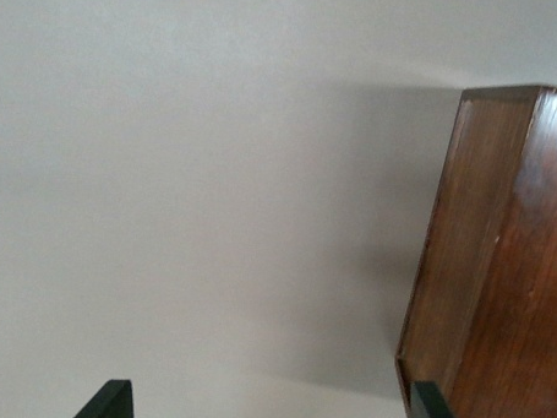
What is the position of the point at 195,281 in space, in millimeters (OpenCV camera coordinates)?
(-107, 93, 614)

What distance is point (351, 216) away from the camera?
1.876ft

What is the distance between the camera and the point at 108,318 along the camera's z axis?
0.640 m

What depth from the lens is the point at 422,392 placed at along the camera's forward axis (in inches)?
5.29

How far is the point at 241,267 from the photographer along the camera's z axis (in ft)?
1.977

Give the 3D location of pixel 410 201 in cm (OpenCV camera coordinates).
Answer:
(15.8, -0.9, 56.0)

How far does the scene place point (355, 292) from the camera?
592 millimetres

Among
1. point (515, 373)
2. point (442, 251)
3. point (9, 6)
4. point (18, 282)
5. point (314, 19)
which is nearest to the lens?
point (515, 373)

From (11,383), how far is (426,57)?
703mm

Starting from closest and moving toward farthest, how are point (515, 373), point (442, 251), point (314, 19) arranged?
point (515, 373) < point (442, 251) < point (314, 19)

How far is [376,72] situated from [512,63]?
149 millimetres

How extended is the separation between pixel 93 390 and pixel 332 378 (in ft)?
1.104

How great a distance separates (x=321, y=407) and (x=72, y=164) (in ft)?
1.481

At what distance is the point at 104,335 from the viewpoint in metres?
0.647

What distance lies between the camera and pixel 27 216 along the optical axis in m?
0.620

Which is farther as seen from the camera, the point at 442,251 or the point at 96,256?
the point at 96,256

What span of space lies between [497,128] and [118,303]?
19.79 inches

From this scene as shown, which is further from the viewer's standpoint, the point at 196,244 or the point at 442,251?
the point at 196,244

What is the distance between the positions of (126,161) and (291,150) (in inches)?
7.99

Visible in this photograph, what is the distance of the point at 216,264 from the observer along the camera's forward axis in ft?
1.986

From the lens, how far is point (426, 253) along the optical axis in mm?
548

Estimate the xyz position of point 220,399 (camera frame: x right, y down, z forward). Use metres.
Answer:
(-0.079, 0.262, 0.648)

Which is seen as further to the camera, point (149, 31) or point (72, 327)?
point (72, 327)
